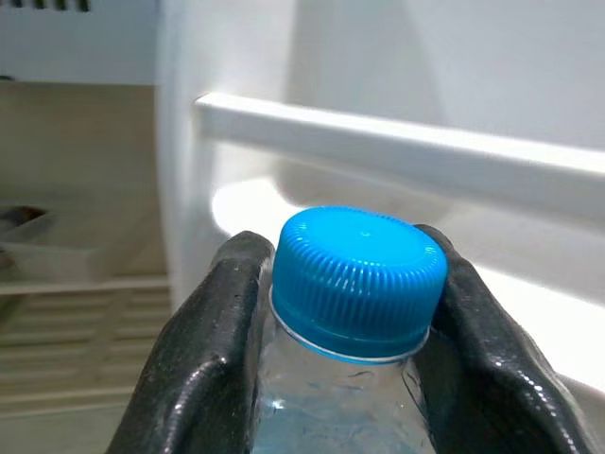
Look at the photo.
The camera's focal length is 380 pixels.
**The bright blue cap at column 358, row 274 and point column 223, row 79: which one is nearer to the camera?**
the bright blue cap at column 358, row 274

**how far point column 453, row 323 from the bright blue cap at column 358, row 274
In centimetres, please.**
roughly 1.9 cm

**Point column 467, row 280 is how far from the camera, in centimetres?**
roughly 7.1 cm

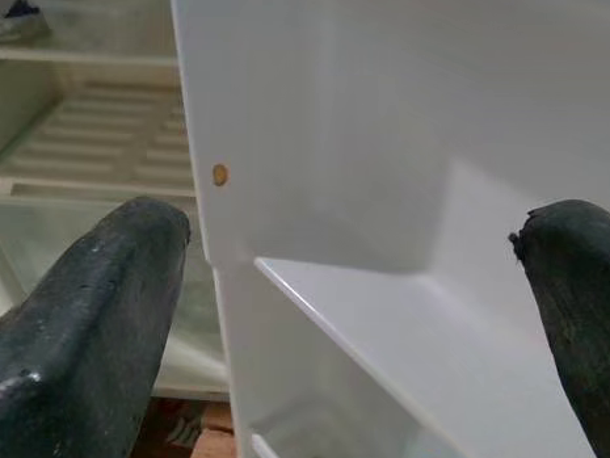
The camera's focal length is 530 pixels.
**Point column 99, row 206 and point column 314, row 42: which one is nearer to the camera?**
point column 314, row 42

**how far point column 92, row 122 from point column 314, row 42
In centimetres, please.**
roughly 52.7 cm

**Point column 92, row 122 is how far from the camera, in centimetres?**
roughly 71.0 cm

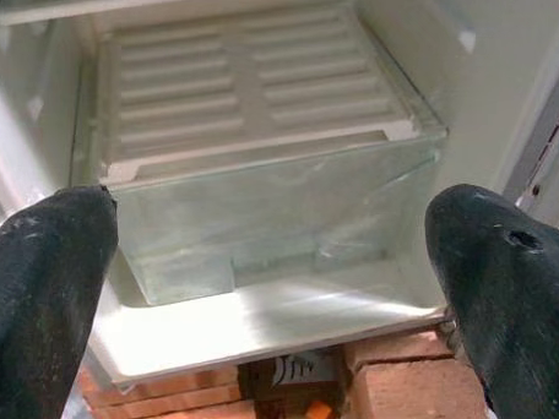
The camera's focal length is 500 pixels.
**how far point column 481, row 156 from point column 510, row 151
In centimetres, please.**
roughly 4.2 cm

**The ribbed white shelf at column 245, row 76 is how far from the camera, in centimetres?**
roughly 54.8 cm

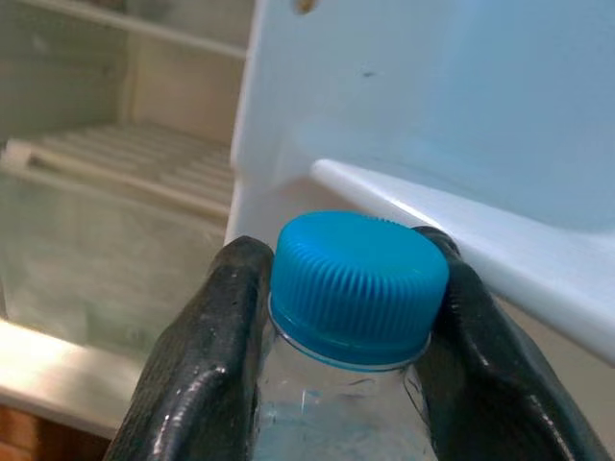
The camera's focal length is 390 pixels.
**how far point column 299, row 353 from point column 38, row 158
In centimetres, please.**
roughly 44.8 cm

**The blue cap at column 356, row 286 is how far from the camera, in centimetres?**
roughly 5.9 cm

